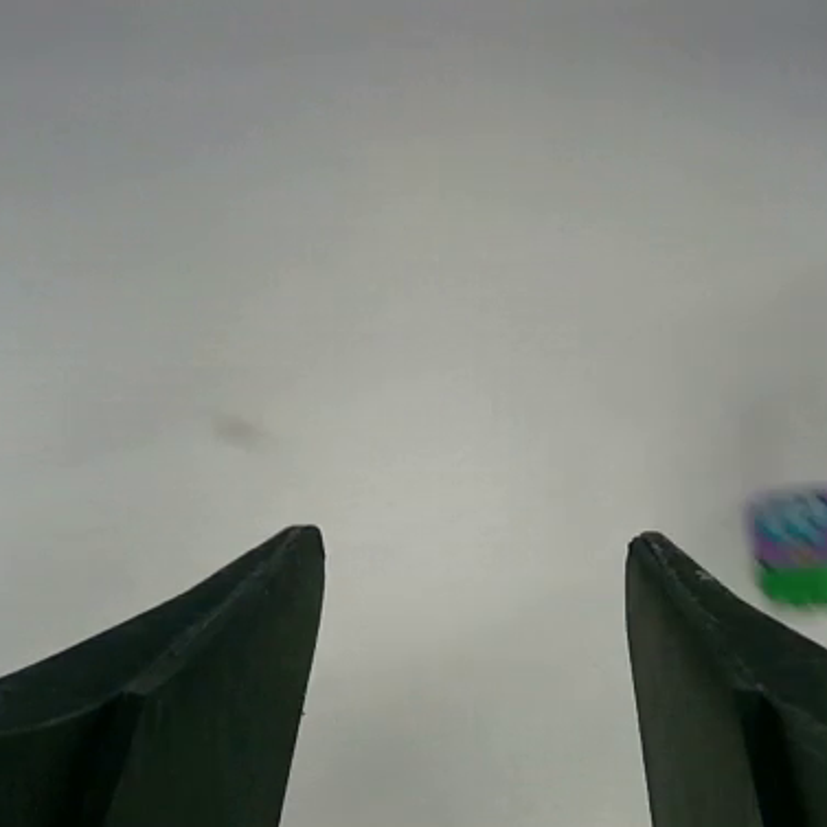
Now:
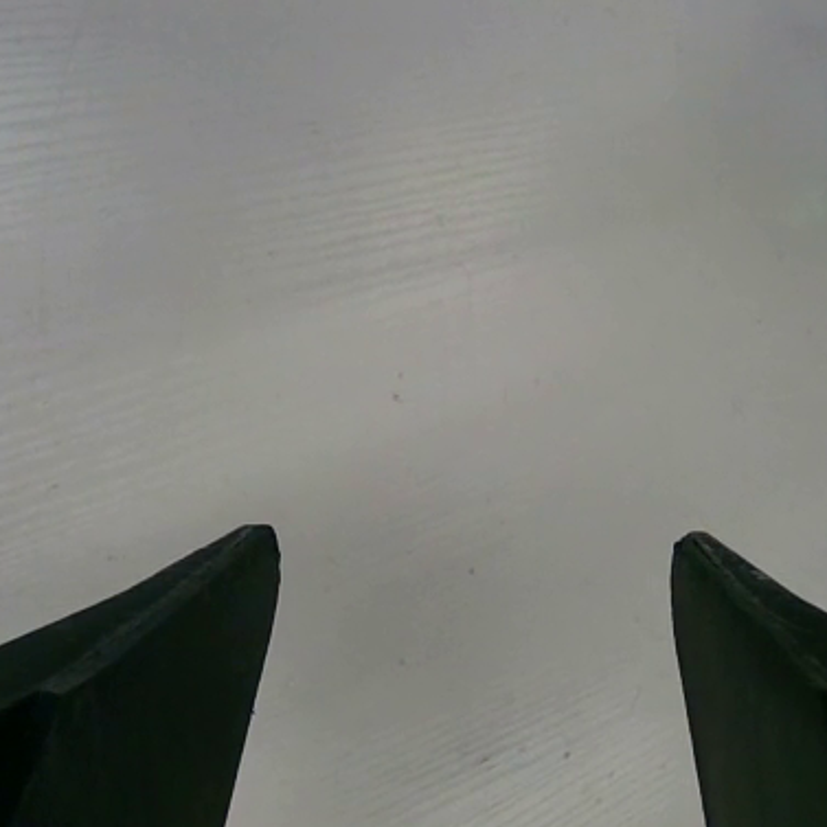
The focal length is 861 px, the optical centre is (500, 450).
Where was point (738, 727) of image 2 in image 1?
on the gripper
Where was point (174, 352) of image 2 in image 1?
[295, 824]
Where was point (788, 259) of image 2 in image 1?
hidden
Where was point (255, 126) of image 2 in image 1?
[349, 634]
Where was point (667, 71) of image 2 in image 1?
[634, 530]
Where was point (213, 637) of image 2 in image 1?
on the gripper
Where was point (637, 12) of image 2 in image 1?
[607, 493]
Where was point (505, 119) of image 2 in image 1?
[524, 591]
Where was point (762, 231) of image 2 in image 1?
hidden
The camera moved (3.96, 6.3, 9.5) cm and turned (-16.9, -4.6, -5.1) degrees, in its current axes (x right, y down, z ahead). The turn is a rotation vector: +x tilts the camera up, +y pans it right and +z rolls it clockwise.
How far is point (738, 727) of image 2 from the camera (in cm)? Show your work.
Match in image 1: it moves with the camera, so can't triangulate
Estimated depth: about 10.6 cm
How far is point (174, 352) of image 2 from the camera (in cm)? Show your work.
Match in image 1: (295, 824)
Lens distortion: small
With the camera's turn undone = (295, 824) rotated by (16.9, 4.6, 5.1) degrees = (361, 532)
Shift in x = 361 - 174 = 187 px
Pixels from centre = 361 - 500 = -139 px
Depth = (focal length * move right - pixels from centre * move ahead) / shift = (861 * 3.96 - (-139) * 9.5) / 187 = (3409.56 - (-1320.5)) / 187 = 4730.06 / 187 = 25.3 cm
